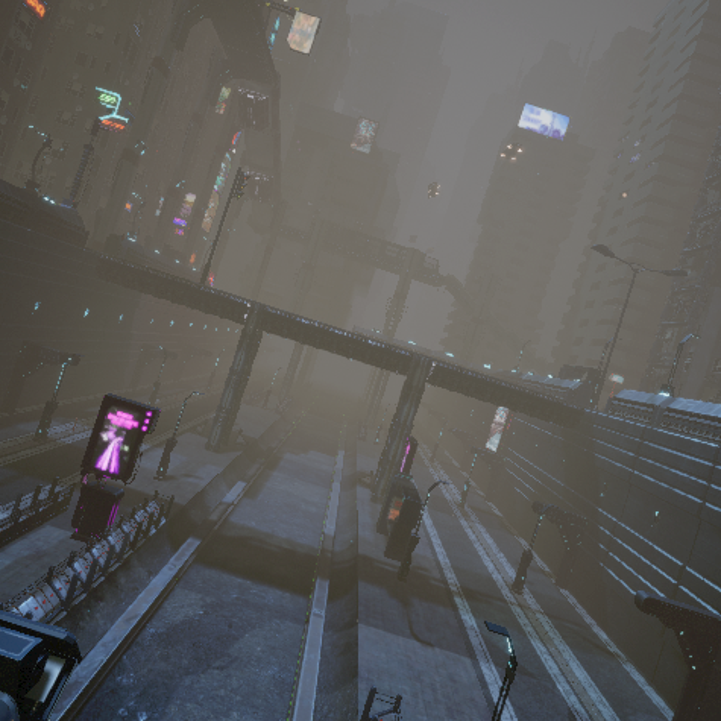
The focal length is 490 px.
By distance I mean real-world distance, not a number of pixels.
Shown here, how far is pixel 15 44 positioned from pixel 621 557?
53.8 m

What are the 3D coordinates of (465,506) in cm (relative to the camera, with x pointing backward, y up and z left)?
(-4630, -1361, -982)

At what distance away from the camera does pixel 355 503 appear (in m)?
37.5

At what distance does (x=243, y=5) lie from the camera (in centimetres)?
4365

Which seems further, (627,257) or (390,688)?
(627,257)

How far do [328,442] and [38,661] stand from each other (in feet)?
170

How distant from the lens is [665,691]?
76.0 feet

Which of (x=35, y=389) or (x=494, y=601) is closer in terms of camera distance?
(x=494, y=601)

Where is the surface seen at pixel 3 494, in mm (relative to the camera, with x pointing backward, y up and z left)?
(-22277, -6000, 16128)

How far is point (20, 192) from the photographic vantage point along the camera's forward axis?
2854 cm

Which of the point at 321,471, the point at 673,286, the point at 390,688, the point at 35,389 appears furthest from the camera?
the point at 673,286

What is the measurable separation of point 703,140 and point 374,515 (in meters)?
69.9

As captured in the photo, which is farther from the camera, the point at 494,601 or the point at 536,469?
the point at 536,469

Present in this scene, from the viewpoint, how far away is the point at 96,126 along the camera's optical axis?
33.9m

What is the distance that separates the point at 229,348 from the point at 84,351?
131 ft

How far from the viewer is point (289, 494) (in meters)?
37.6

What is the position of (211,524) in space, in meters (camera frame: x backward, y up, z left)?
(-26.73, -8.82, 8.06)

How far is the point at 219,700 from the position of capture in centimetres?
1628

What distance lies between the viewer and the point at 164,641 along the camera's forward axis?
18095mm

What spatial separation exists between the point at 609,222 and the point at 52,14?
75.5 meters

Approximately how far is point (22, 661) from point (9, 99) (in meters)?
43.0

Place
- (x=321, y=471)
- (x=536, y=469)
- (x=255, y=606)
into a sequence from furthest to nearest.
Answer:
(x=321, y=471), (x=536, y=469), (x=255, y=606)

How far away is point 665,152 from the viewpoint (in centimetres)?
6623
